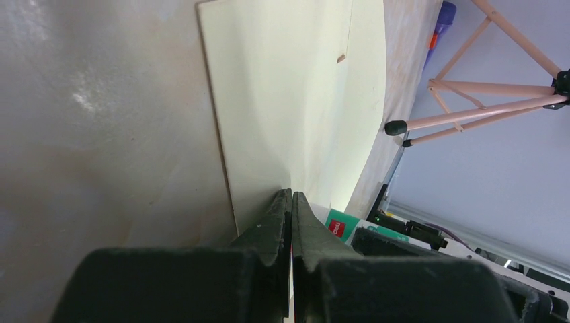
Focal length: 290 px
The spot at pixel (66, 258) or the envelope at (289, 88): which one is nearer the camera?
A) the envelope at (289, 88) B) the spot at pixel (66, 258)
B)
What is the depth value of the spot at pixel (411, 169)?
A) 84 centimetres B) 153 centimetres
A)
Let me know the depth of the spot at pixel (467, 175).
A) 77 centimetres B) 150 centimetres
A)
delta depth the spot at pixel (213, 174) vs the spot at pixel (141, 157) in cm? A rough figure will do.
3 centimetres.
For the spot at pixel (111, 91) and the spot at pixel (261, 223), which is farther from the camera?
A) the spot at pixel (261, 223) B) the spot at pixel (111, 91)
A)
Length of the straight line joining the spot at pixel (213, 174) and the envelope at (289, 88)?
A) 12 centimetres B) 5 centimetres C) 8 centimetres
B)
